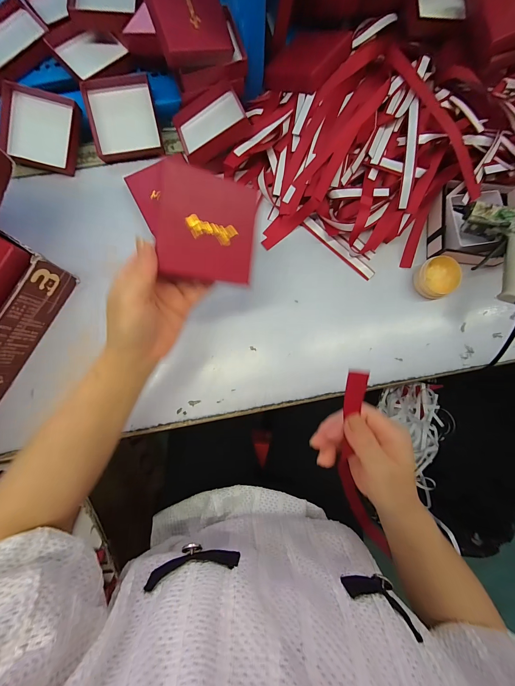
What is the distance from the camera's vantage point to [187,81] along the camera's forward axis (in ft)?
1.154

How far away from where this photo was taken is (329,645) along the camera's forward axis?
18.2 cm

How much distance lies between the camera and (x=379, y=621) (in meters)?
0.199

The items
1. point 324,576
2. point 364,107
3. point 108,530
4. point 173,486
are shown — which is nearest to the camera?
point 324,576

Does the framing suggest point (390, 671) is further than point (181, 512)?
No

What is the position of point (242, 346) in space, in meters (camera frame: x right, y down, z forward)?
(-0.020, 0.004, 0.366)

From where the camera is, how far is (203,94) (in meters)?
0.364

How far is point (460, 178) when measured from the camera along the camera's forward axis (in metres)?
0.352

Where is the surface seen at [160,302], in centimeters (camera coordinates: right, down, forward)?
(-9.2, -3.9, 25.2)

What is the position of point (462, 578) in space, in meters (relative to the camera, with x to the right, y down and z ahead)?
(0.199, 0.228, 0.257)

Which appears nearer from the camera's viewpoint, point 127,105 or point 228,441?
point 127,105

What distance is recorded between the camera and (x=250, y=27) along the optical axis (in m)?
0.331

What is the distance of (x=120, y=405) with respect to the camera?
0.248 m

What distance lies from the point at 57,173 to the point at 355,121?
1.388 ft

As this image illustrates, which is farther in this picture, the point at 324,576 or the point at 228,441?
the point at 228,441

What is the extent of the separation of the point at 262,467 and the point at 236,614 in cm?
35.7

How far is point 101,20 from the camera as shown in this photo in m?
0.391

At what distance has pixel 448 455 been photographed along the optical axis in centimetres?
85.8

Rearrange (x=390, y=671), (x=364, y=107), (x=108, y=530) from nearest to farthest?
1. (x=390, y=671)
2. (x=364, y=107)
3. (x=108, y=530)

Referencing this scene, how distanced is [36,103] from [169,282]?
15.04 inches

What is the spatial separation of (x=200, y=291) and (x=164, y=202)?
83 millimetres

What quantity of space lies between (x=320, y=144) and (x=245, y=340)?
28.4 cm

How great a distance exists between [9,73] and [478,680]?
0.856 meters
